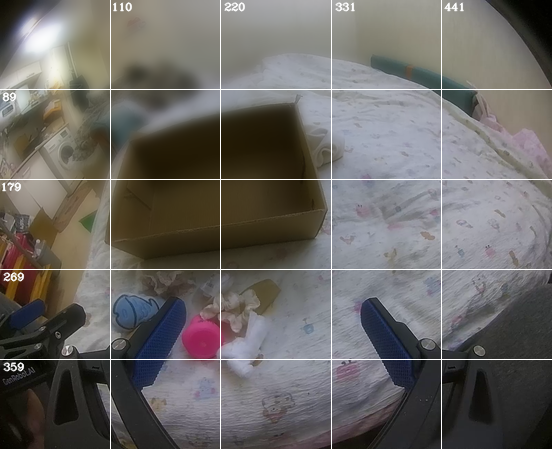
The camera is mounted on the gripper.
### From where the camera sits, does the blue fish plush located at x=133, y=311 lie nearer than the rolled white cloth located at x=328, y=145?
yep

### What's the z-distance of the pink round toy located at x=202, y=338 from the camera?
19.3 cm

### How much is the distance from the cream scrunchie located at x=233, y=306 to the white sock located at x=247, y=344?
4.6 cm

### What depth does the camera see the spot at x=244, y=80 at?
89.5 cm

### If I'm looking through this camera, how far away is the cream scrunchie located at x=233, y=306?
21.5 cm

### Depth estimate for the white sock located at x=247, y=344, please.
18.5 cm

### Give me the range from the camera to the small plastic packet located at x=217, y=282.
24.6 cm

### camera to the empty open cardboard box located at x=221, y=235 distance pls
24.0 cm

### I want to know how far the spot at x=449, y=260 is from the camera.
20.7 cm

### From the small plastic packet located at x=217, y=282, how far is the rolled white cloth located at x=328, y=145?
29.9 cm

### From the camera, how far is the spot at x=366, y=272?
23.0 cm

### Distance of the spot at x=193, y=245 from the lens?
26.5 cm

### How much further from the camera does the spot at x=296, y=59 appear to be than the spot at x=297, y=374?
85.0 cm

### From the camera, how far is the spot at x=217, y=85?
110.1 cm

